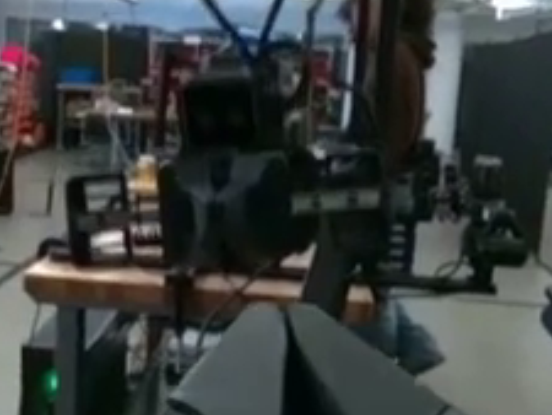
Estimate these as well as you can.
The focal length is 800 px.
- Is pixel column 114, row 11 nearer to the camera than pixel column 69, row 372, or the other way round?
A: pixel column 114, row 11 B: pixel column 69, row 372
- B
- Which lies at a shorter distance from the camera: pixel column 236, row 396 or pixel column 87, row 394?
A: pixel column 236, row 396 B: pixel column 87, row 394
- A
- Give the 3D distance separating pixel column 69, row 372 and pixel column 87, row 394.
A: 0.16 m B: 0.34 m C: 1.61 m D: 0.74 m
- A
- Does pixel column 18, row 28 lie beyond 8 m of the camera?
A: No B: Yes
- A
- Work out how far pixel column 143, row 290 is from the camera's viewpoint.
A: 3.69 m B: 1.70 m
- B
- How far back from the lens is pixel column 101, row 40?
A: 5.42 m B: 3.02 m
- A
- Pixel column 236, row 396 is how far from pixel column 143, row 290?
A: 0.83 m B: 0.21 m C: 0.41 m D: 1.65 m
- D
